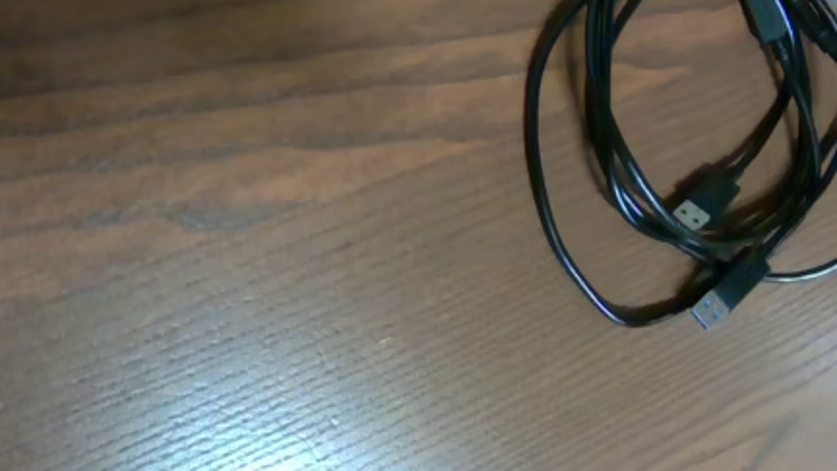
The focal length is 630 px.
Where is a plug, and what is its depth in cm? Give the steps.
Location: (746, 270)
Edges: (698, 322), (762, 255)
Span in pixels = sqrt((762 - 698)^2 + (322 - 255)^2) = 93 px
Actual span: about 4.1 cm
Depth = focal length * actual span / span in pixels = 630 * 4.1 / 93 = 27.8 cm
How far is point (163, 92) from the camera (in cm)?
17.9
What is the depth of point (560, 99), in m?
0.234
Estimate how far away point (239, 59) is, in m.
0.186
